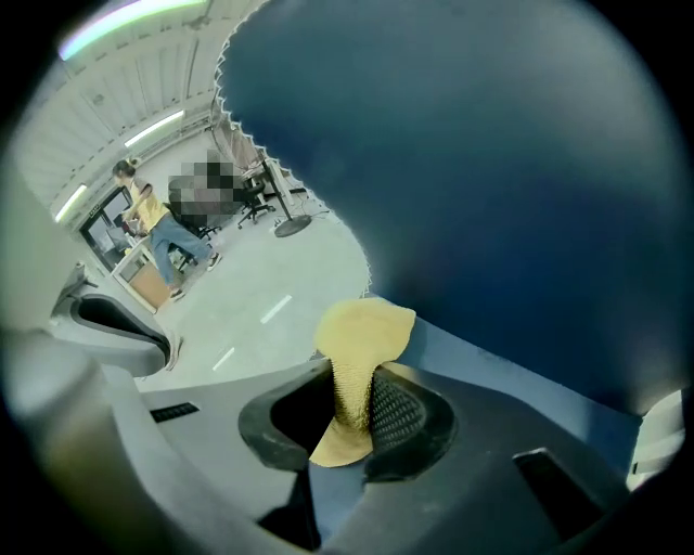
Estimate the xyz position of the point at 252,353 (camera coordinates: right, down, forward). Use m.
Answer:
(-0.482, 0.384, 0.700)

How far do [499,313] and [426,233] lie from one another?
7.3 cm

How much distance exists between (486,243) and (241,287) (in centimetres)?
139.0

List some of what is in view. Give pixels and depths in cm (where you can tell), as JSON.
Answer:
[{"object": "backrest", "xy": [489, 163]}, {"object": "seat", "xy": [510, 373]}, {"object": "cloth", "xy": [363, 336], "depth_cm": 10.9}]

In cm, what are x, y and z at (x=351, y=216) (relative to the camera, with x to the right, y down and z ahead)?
(0.2, -4.3, 11.1)

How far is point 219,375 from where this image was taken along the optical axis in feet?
2.103

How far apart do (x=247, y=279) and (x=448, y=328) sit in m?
1.380

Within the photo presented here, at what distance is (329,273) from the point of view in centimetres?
96.2

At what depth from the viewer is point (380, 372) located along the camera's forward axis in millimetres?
86

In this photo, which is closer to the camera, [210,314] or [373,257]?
[373,257]

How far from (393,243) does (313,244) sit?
121.4 centimetres

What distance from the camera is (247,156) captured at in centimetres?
304.0

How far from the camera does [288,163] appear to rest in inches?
3.61

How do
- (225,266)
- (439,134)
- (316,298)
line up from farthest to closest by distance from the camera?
(225,266) → (316,298) → (439,134)

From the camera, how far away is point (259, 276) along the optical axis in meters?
1.154

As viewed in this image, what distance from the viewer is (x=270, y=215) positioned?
2.261 metres

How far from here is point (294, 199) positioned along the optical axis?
95.48 inches

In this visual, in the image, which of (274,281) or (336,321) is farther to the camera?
(274,281)
